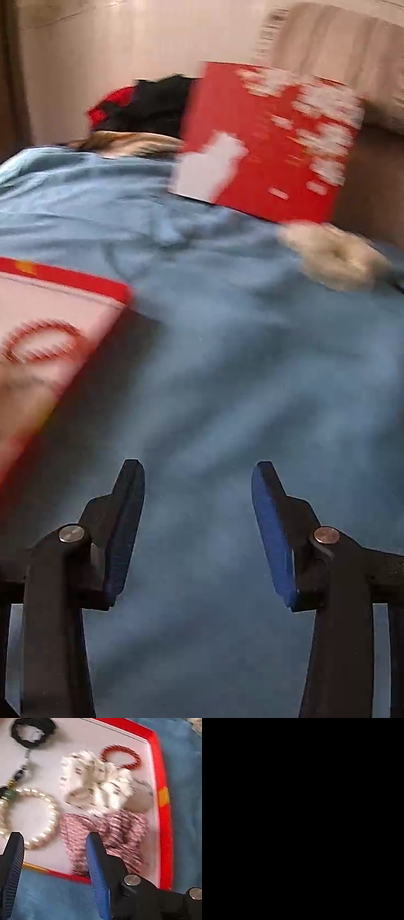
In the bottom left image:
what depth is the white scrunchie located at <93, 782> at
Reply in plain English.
Maybe 23.7 centimetres.
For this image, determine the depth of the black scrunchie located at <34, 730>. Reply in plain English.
Estimated at 27.6 centimetres.
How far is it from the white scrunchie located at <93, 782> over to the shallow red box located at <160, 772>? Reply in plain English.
Approximately 11.9 centimetres.
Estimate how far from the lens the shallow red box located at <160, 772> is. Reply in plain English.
It's roughly 30.5 centimetres from the lens.
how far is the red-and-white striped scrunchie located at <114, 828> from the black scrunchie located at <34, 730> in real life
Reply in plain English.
They're about 18.0 centimetres apart.
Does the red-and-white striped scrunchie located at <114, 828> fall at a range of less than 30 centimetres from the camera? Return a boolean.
True
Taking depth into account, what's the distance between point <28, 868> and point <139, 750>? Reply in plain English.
Just about 25.6 centimetres.
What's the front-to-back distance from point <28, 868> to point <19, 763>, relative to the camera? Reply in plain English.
By about 5.7 centimetres.
